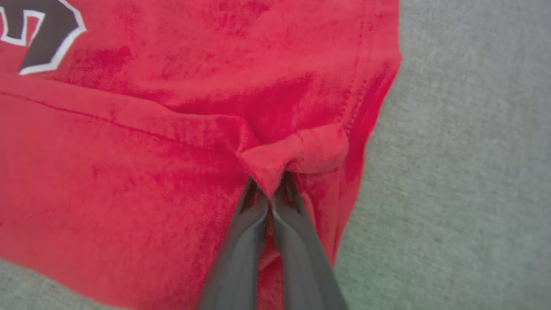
the depth at point (379, 198)? Tell me briefly.
Approximately 4.3 inches.
Give the depth of point (102, 204) relative to the camera. Tell me briefly.
It's 4.0 inches away.
Please tell me the depth of point (366, 172) as seen from the camera. Tell me briefly.
That's 4.4 inches.
From the camera, how far is point (520, 152)? Tell me briefly.
Estimated at 4.6 inches.
